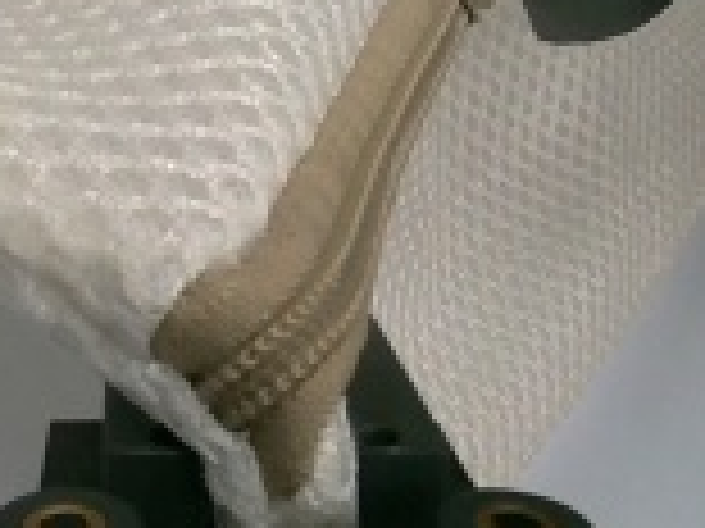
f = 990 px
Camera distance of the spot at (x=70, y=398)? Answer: The camera is 12.9 cm from the spot at (x=70, y=398).
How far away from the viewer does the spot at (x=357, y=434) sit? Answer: It's 7.8 cm away.
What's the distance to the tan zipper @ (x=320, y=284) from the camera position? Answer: 7.8 cm from the camera.
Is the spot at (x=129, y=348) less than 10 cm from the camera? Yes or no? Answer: Yes.
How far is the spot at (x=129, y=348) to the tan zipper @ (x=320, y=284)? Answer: Close to 1.6 cm.
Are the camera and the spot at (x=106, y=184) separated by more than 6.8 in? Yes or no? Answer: No.
